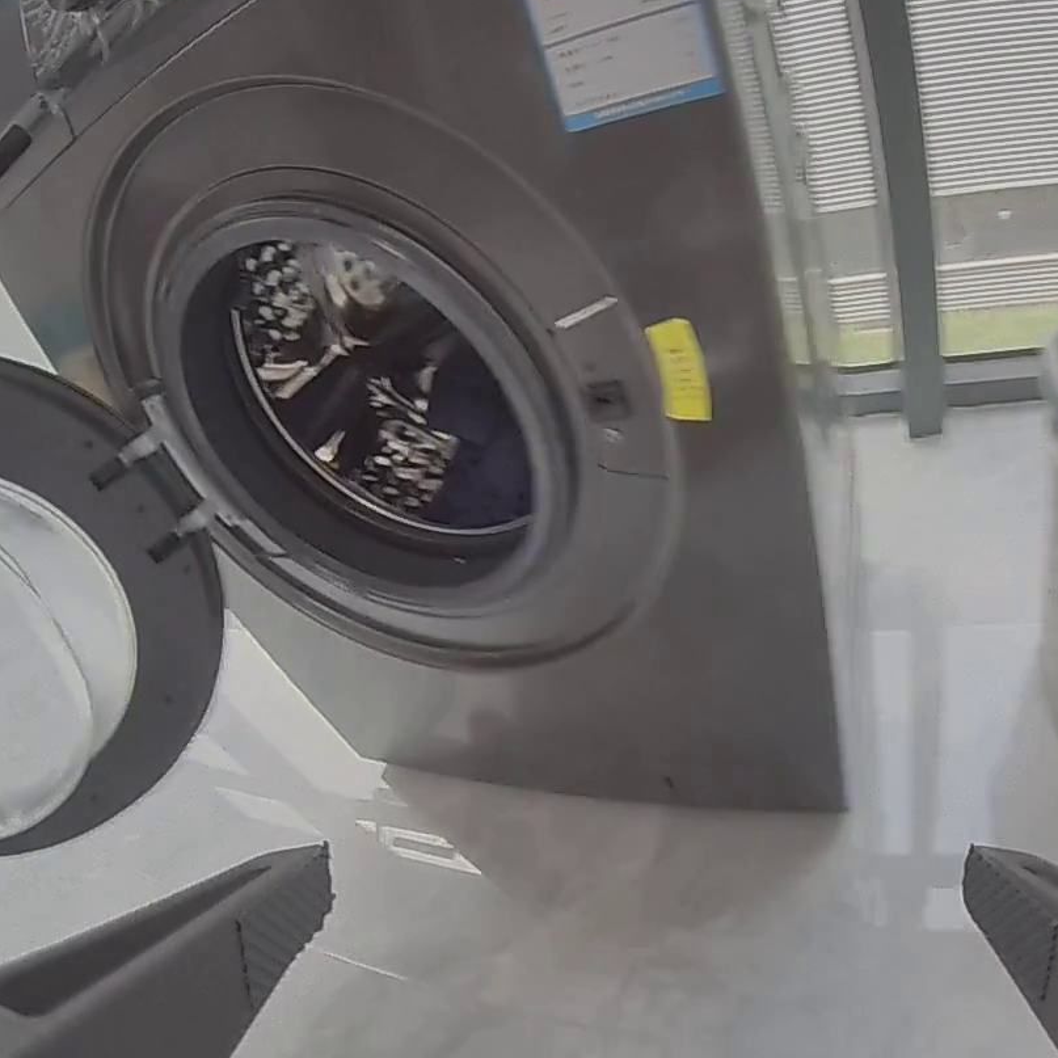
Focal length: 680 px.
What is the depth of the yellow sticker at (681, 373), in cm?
34.7
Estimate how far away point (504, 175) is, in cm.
28.7
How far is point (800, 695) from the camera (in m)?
0.476
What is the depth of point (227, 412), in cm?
48.6
